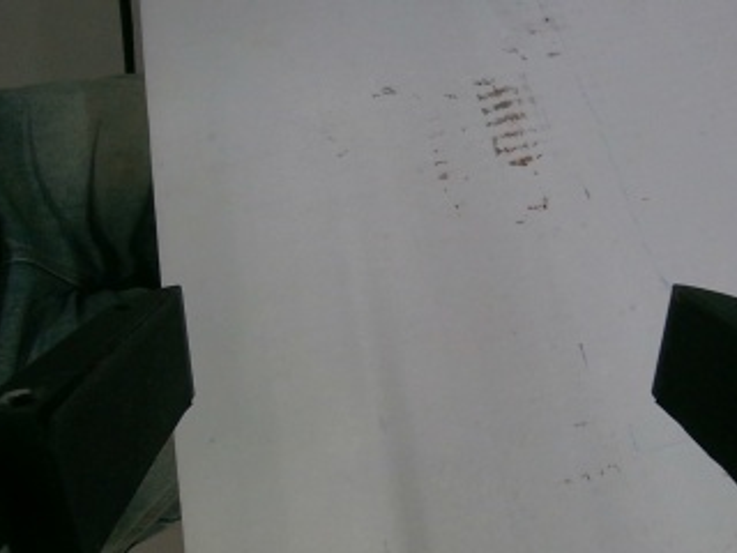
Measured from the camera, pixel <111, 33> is 45.6 inches away.
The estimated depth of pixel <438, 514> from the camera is 10.4 inches.
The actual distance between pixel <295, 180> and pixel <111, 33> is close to 44.1 inches.
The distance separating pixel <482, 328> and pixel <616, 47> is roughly 9.4 inches.
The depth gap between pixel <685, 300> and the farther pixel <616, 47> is 10.8 inches.
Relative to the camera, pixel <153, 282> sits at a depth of 20.4 inches.
